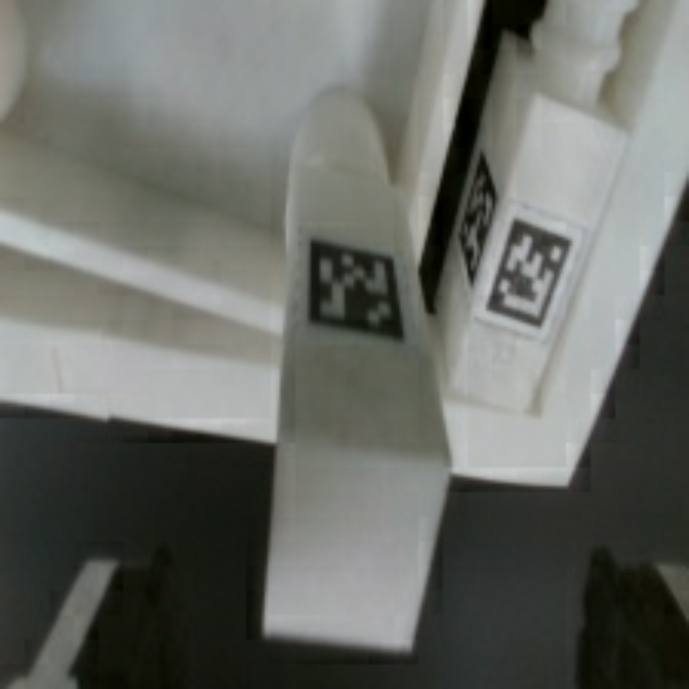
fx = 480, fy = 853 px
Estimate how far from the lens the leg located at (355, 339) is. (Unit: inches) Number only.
3.8
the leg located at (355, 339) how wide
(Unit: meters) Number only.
0.031
